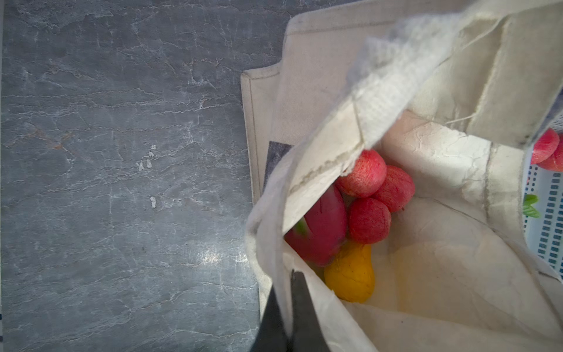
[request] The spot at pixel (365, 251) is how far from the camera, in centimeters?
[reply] 26.5 centimeters.
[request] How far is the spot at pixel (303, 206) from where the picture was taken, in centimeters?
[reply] 10.2 centimeters.
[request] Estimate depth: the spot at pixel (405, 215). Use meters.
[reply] 0.274 meters.
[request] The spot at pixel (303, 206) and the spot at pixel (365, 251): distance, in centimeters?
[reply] 20.7 centimeters.
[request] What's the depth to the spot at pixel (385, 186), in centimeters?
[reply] 25.8 centimeters.
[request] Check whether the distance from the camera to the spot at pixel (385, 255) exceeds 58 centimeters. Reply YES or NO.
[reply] NO.
